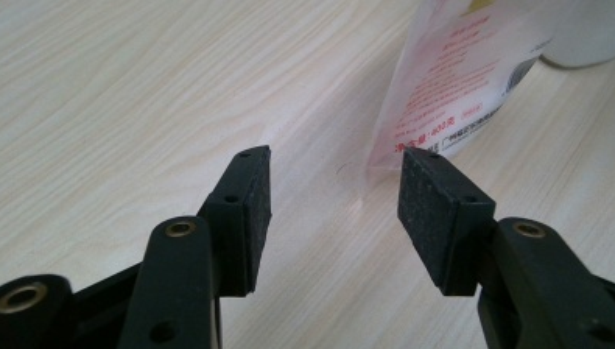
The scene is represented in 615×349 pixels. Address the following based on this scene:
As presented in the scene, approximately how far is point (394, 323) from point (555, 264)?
118 millimetres

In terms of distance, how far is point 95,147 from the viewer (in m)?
0.217

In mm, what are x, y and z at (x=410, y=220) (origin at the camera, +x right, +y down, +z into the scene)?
(33, 15, 108)

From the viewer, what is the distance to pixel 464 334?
0.161 m

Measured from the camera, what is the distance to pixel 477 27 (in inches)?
4.85

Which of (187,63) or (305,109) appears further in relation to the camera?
(187,63)

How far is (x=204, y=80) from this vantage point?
0.784ft

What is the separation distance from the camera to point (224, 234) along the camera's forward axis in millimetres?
79

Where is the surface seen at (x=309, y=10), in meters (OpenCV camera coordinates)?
(0.001, -0.131, 0.268)

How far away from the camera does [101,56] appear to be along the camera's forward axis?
25.3cm

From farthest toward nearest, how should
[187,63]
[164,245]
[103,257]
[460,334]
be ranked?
1. [187,63]
2. [103,257]
3. [460,334]
4. [164,245]

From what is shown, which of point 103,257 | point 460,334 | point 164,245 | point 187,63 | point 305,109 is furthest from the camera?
point 187,63

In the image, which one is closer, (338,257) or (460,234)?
(460,234)

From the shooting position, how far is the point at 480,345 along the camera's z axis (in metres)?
0.159

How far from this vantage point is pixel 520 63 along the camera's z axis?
0.160 m

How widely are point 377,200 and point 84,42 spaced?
0.249 meters

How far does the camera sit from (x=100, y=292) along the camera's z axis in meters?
0.068

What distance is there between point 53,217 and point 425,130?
0.213m

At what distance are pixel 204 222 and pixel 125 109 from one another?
0.191m

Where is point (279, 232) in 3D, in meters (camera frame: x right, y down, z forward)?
(-0.015, 0.032, 0.188)

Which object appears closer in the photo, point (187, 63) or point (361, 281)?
point (361, 281)

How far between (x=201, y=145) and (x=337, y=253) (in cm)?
10.8

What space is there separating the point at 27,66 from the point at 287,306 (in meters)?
0.257
